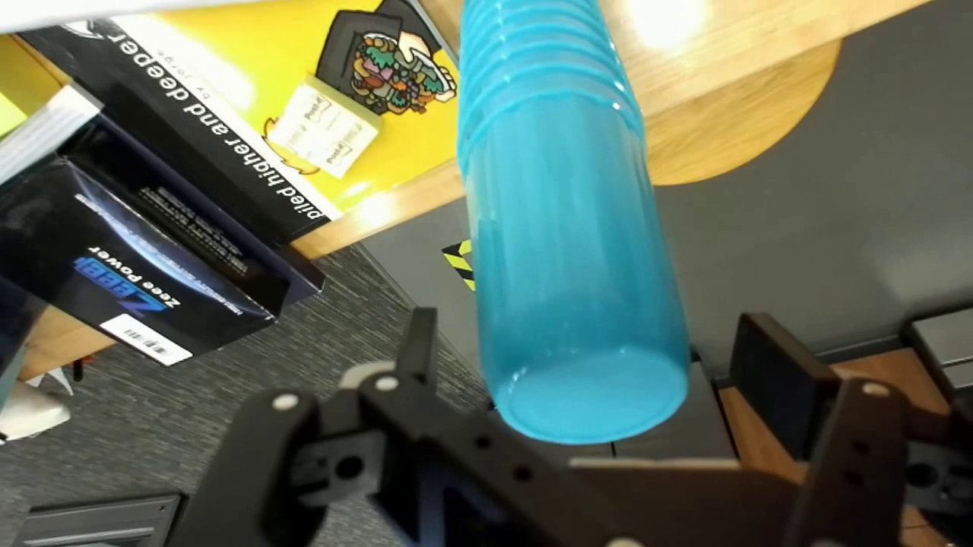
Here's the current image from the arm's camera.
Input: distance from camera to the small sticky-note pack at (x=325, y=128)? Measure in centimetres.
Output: approx. 34.2 centimetres
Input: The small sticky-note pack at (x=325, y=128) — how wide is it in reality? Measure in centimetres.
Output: approx. 5.1 centimetres
